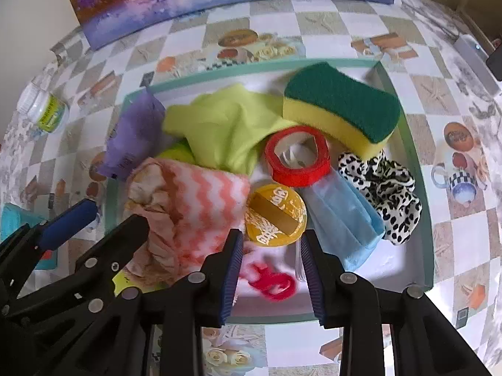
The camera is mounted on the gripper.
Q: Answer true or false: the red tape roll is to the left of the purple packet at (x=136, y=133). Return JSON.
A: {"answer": "false"}
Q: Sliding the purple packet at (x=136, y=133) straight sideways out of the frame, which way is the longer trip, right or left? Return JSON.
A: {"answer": "right"}
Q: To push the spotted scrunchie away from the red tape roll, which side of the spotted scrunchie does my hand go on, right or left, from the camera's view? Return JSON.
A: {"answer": "left"}
